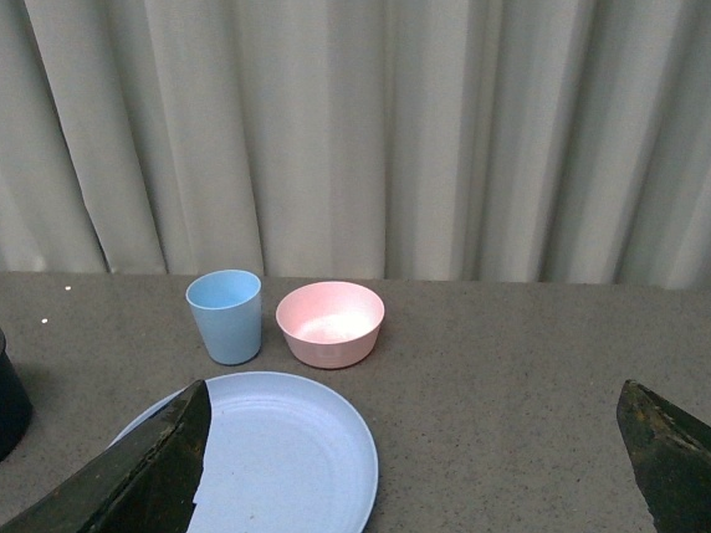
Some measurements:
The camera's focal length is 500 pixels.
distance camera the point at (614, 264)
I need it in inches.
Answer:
26.8 inches
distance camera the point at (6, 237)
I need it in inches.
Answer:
28.1 inches
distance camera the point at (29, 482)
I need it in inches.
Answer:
16.4 inches
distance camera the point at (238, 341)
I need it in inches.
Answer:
20.5 inches
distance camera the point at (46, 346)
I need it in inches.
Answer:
22.7 inches
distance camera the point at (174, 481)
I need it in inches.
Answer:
3.3 inches
